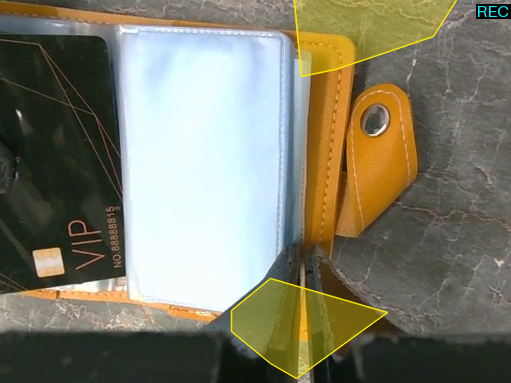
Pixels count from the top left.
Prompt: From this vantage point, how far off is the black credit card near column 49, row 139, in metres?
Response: The depth of the black credit card near column 49, row 139 is 0.146 m.

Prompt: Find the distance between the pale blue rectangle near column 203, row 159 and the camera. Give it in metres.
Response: The estimated depth of the pale blue rectangle near column 203, row 159 from the camera is 0.145 m.

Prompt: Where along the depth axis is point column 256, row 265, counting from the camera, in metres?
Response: The distance from the camera to point column 256, row 265 comes out to 0.149 m.

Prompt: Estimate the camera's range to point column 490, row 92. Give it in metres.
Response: The scene depth at point column 490, row 92 is 0.127 m.

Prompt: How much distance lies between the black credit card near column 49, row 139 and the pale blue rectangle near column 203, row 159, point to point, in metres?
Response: As the crow flies, the black credit card near column 49, row 139 to the pale blue rectangle near column 203, row 159 is 0.048 m.

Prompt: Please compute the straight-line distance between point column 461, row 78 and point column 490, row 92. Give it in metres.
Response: The Euclidean distance from point column 461, row 78 to point column 490, row 92 measures 0.010 m.

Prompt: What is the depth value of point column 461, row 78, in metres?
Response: Point column 461, row 78 has a depth from the camera of 0.128 m.

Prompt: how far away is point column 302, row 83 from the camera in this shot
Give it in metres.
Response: Along the camera's viewing axis, point column 302, row 83 is 0.133 m out.

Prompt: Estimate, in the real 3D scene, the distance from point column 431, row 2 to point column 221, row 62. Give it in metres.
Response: distance from point column 431, row 2 to point column 221, row 62 is roughly 0.064 m

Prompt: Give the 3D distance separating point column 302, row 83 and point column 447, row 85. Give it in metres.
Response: Measured point to point, point column 302, row 83 and point column 447, row 85 are 0.044 m apart.

